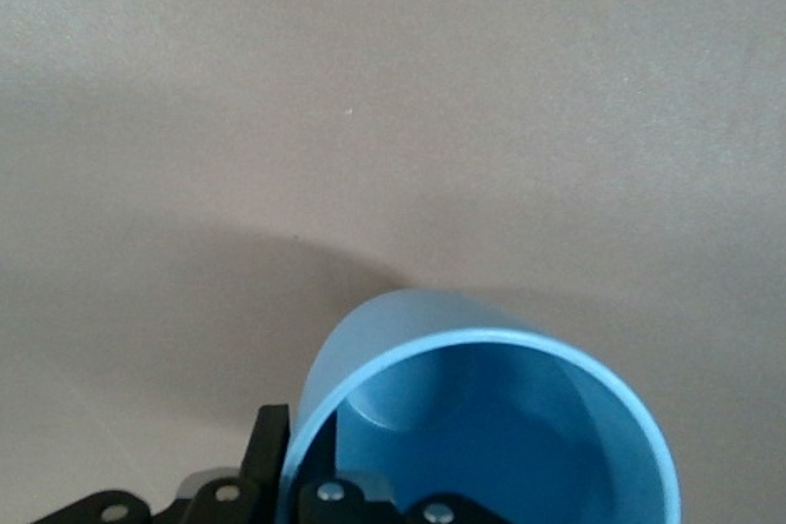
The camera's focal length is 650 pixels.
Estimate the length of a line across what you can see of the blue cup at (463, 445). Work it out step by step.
Physical size ≈ 8.0 cm
Opposite edges: (293, 440), (670, 453)
Size in the image = √((670 − 293)² + (453 − 440)²) = 377 px
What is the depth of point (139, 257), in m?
0.237
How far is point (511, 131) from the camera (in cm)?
22.5
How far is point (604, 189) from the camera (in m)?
0.228
